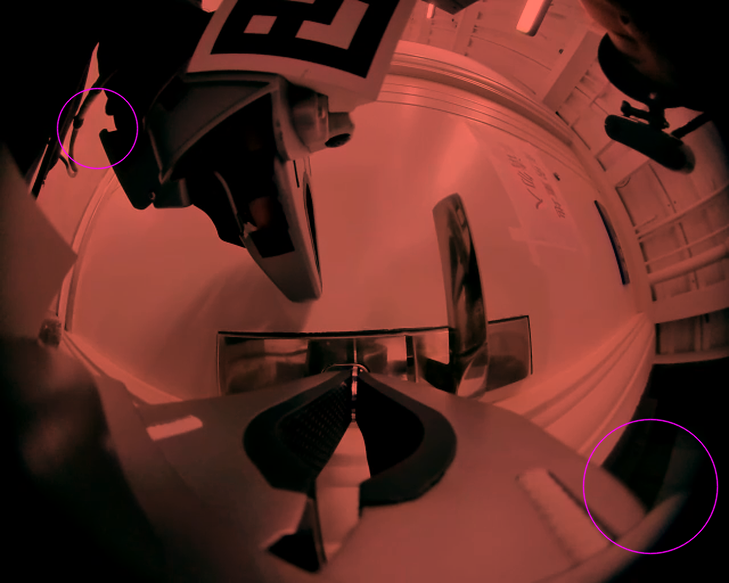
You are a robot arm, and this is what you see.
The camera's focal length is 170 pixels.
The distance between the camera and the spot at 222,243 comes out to 16.1 cm.
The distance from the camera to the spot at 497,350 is 14.0 cm.
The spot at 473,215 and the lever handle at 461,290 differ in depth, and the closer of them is the lever handle at 461,290.
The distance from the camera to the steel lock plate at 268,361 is 13.4 cm.
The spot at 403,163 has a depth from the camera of 19.6 cm.
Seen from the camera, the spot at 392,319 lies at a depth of 15.0 cm.
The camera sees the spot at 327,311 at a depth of 14.9 cm.
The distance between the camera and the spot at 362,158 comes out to 19.5 cm.
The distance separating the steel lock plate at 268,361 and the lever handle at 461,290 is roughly 16.0 cm.
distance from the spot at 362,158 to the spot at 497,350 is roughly 27.3 cm
